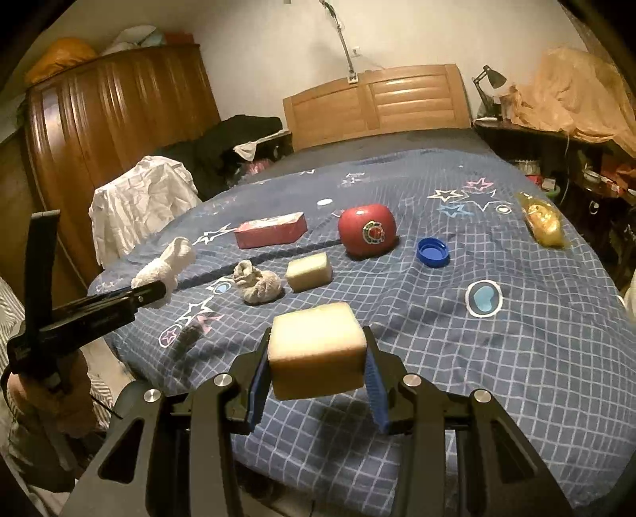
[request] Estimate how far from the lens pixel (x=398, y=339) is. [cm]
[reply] 18.3 cm
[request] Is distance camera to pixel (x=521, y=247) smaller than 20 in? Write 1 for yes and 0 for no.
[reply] 1
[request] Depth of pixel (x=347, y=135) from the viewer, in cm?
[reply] 170.6 cm
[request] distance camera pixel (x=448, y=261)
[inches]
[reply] 10.1 in
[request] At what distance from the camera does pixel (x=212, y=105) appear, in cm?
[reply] 198.6 cm
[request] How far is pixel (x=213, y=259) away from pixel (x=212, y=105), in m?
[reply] 2.491 m
